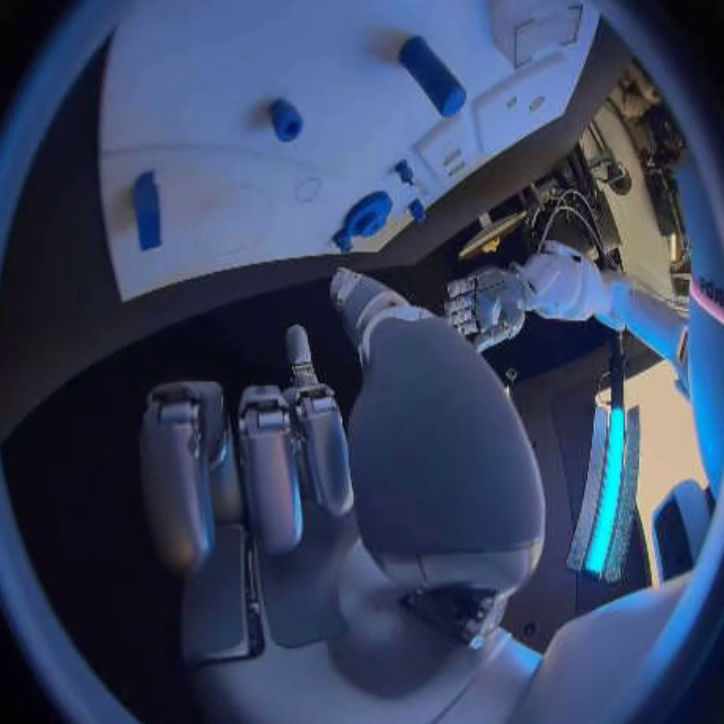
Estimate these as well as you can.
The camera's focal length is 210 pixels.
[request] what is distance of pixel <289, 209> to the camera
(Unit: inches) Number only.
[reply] 6.3
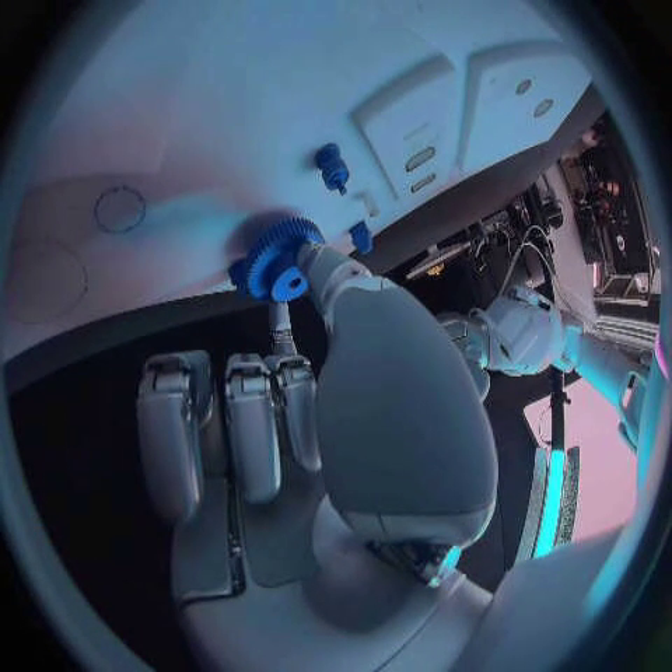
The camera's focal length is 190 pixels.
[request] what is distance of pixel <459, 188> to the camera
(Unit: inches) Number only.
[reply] 7.1
